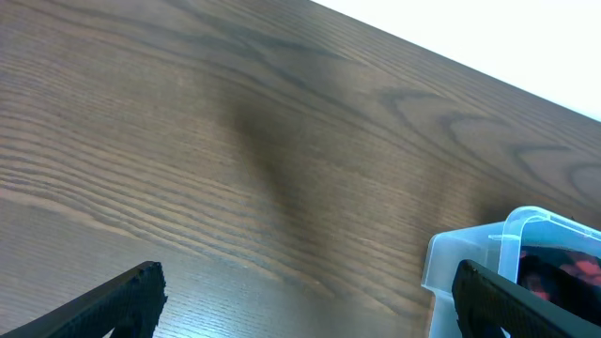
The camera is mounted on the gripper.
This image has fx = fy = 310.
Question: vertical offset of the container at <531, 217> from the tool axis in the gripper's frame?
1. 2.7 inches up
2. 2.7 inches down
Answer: 2. 2.7 inches down

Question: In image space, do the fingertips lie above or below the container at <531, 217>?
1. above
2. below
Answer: 2. below

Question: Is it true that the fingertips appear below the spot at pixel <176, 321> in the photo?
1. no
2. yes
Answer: 1. no

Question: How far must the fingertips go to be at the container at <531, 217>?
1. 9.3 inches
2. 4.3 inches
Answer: 1. 9.3 inches

